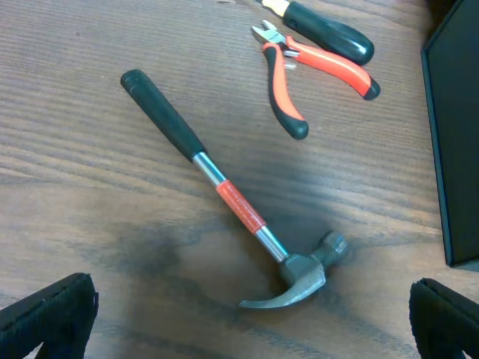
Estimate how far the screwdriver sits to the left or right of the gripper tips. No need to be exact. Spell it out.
Sixty millimetres to the right
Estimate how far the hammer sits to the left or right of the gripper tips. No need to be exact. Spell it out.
Twenty-five millimetres to the right
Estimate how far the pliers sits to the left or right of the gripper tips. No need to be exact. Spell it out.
Nineteen millimetres to the right
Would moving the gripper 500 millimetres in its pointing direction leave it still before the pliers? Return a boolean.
False
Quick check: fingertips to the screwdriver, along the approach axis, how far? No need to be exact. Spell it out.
One hundred ninety-seven millimetres
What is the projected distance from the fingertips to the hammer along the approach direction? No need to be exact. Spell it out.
Fifty-eight millimetres
